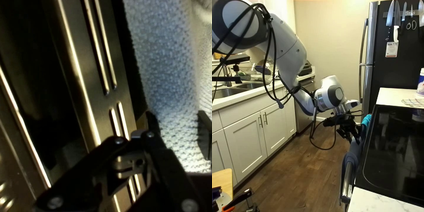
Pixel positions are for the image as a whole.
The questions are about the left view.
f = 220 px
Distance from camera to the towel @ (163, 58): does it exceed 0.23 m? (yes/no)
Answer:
No
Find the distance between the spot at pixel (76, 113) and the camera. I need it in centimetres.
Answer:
Approx. 14.8 cm
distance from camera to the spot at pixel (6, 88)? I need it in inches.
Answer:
Approx. 4.4 in
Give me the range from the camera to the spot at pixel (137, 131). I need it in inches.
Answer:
Approx. 5.3 in
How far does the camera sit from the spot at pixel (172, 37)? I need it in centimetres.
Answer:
Approx. 13.6 cm
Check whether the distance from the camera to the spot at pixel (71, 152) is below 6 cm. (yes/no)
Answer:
No
